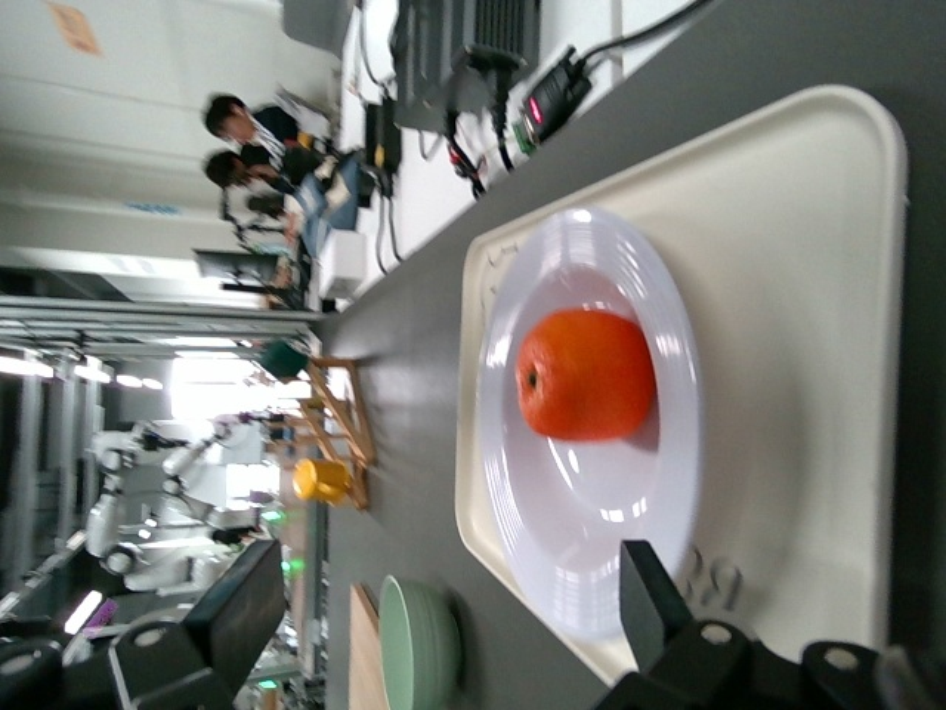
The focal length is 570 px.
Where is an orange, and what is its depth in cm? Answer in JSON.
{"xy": [590, 372], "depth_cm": 26.9}
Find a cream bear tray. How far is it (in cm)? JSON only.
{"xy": [798, 372], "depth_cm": 21.1}
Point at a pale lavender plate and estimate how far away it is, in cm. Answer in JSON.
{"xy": [584, 516], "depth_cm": 34.3}
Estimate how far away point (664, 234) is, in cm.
28.6
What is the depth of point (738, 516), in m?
0.235
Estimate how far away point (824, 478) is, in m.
0.200
